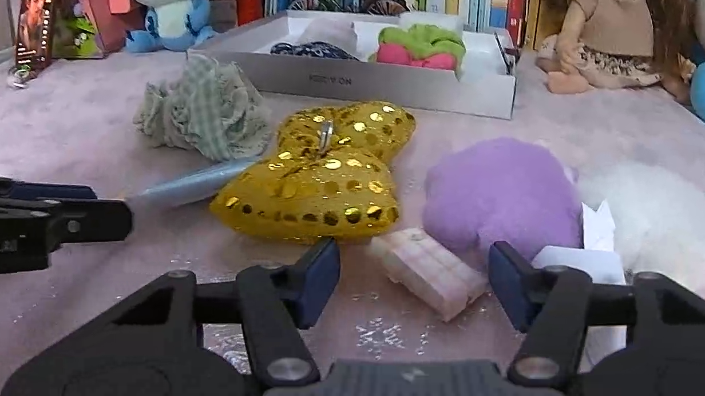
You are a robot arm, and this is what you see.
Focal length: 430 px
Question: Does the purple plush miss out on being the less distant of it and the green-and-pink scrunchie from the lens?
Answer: No.

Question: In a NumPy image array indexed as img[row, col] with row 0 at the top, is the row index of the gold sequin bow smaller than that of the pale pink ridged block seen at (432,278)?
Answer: Yes.

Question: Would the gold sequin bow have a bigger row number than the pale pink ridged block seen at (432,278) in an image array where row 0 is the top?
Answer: No.

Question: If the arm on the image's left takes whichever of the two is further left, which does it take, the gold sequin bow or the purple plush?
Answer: The gold sequin bow.

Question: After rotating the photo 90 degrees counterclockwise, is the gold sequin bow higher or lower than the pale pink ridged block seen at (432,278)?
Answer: Lower.

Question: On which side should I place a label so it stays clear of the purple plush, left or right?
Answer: Left.

